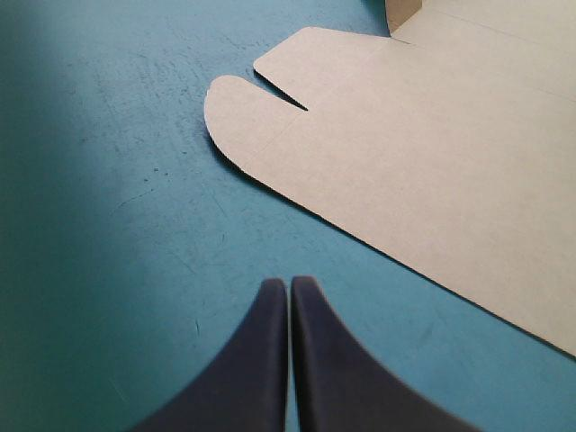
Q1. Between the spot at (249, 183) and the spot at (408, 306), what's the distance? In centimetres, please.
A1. 15.6 centimetres

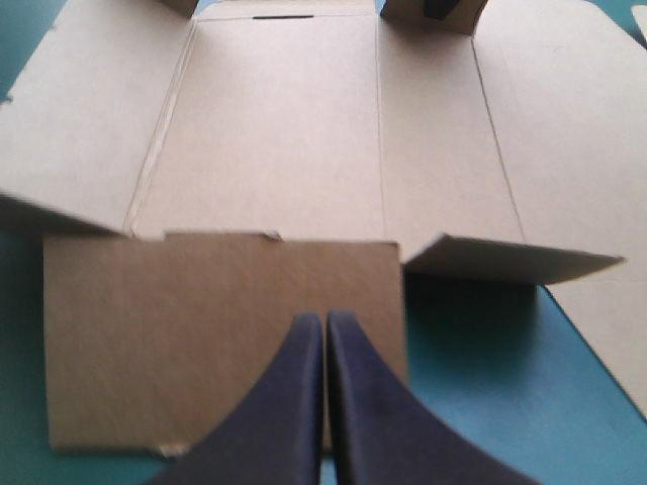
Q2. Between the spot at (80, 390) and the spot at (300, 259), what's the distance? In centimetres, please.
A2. 12.1 centimetres

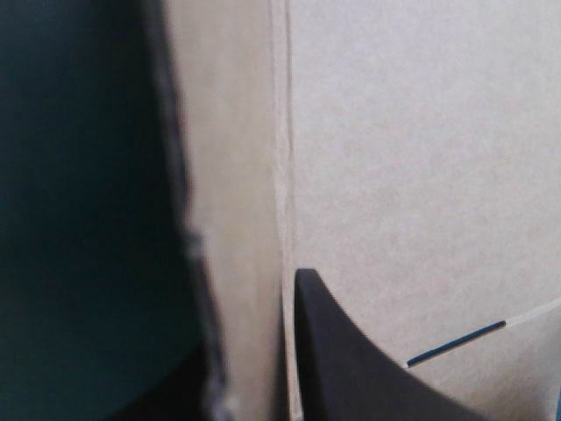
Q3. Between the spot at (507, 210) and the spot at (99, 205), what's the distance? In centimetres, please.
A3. 16.7 centimetres

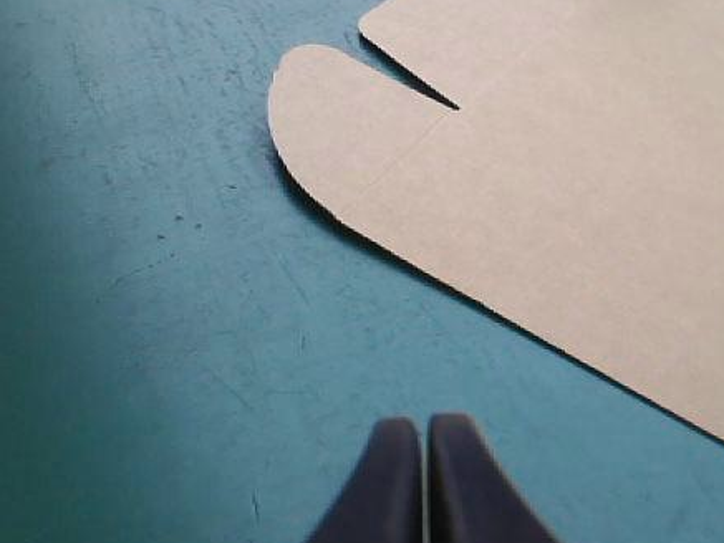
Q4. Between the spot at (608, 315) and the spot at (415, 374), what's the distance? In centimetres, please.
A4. 8.6 centimetres

